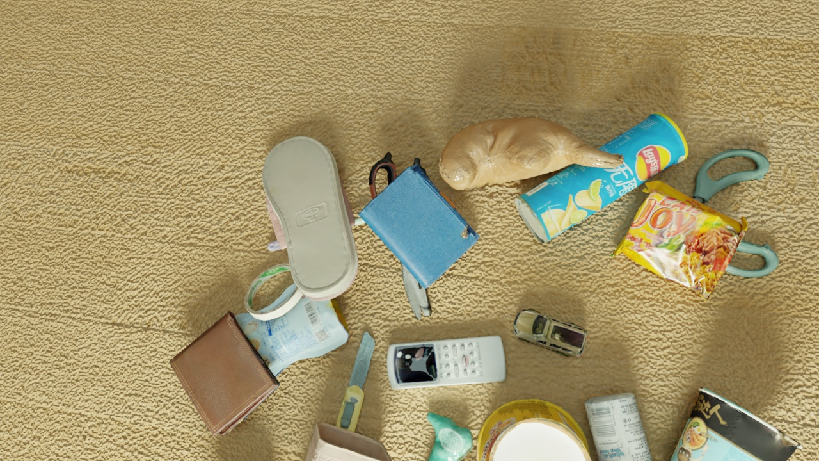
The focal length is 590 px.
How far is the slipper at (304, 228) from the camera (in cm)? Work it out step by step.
Opposite edges: (286, 139), (336, 297)
Actual span across the line of sight ≈ 22.0 cm
Apparent span = √((336 - 286)² + (297 - 139)²) = 166 px
Distance from the camera = focal length × actual span / apparent span = 590 × 22.0 / 166 = 78.2 cm
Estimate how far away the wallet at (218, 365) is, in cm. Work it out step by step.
Opposite edges: (197, 337), (249, 414)
Actual span across the line of sight ≈ 11.7 cm
Apparent span = √((249 - 197)² + (414 - 337)²) = 93 px
Distance from the camera = focal length × actual span / apparent span = 590 × 11.7 / 93 = 74.2 cm
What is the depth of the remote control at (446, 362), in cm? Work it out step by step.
Opposite edges: (387, 368), (505, 358)
Actual span across the line of sight ≈ 15.0 cm
Apparent span = √((505 - 387)² + (368 - 358)²) = 118 px
Distance from the camera = focal length × actual span / apparent span = 590 × 15.0 / 118 = 75.0 cm
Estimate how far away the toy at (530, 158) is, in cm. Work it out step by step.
Opposite edges: (446, 181), (622, 156)
Actual span across the line of sight ≈ 22.4 cm
Apparent span = √((622 - 446)² + (181 - 156)²) = 178 px
Distance from the camera = focal length × actual span / apparent span = 590 × 22.4 / 178 = 74.2 cm
